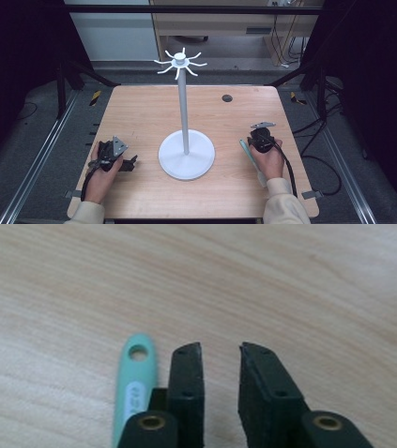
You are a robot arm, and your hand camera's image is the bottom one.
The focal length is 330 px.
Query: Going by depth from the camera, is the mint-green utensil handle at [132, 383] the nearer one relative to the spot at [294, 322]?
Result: yes
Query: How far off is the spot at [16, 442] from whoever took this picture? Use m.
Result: 0.12 m
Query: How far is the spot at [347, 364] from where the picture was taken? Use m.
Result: 0.14 m
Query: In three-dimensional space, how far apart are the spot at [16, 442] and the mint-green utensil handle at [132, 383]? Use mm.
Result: 47 mm
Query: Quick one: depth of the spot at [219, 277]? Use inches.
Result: 6 in
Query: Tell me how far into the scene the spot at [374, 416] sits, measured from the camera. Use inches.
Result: 5 in
